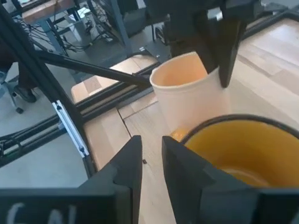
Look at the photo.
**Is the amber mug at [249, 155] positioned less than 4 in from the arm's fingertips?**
no

